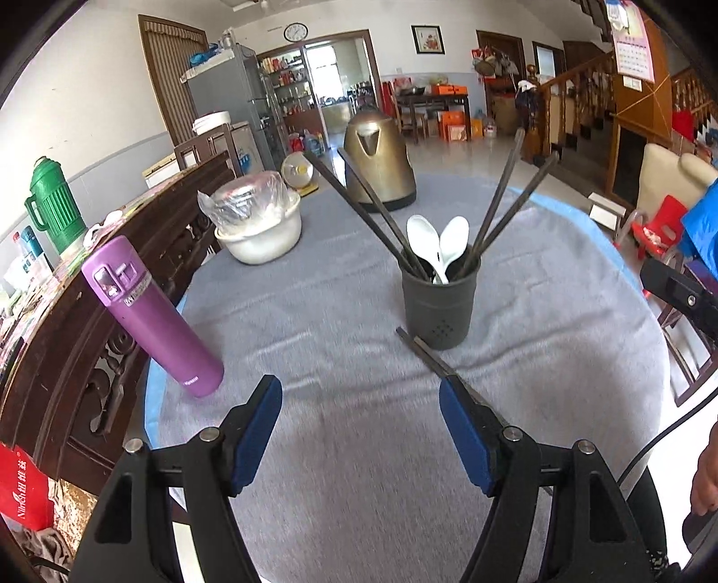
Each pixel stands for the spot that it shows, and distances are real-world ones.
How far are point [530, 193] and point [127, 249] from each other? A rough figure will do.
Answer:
Around 36cm
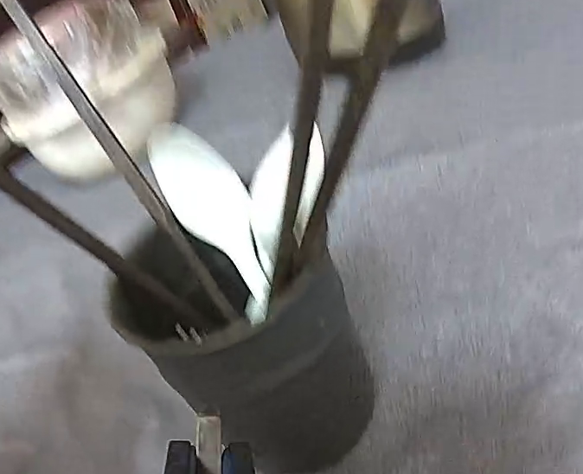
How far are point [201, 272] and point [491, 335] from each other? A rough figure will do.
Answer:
Around 14cm
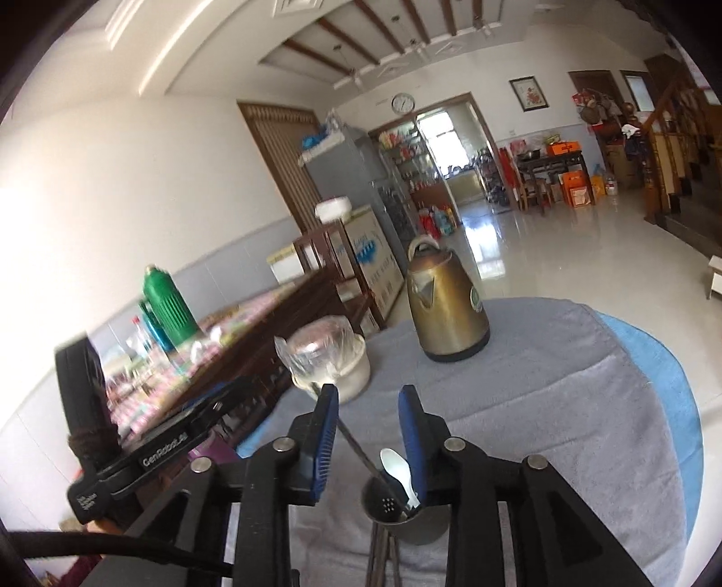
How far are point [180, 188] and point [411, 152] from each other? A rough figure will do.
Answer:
Around 355cm
